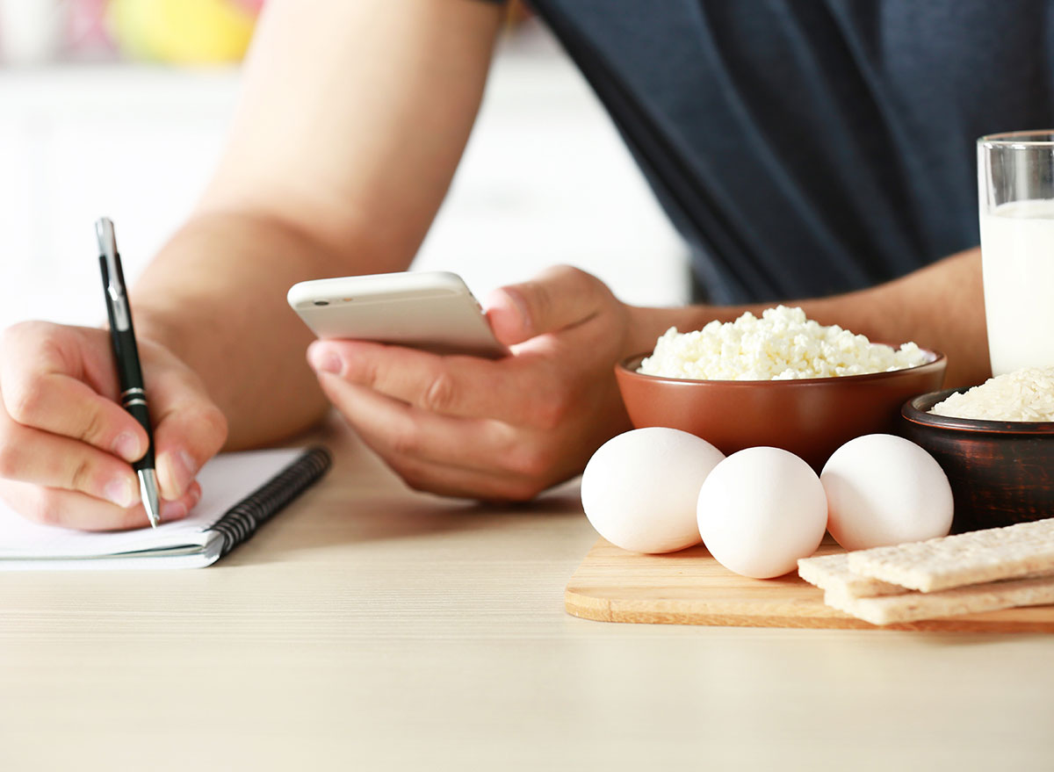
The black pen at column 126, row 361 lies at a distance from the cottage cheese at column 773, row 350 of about 0.280 m.
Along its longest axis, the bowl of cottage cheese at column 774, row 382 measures 0.130 m.
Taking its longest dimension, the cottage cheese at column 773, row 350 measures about 0.115 m.
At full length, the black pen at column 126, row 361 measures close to 0.137 m.
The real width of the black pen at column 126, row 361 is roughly 0.009 m.
